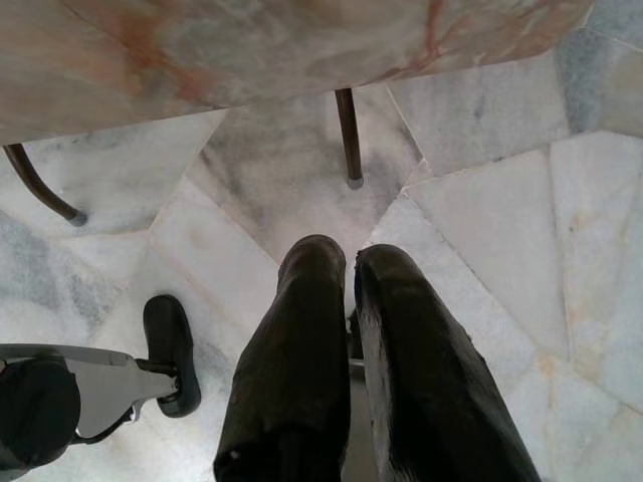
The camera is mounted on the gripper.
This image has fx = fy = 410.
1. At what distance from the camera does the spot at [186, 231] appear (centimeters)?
about 67.0 cm
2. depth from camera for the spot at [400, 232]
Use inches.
about 25.8 in
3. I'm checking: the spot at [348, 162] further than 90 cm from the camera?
no
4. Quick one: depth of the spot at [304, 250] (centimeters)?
about 9.1 cm
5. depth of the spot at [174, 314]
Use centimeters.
about 64.1 cm
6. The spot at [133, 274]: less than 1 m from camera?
yes
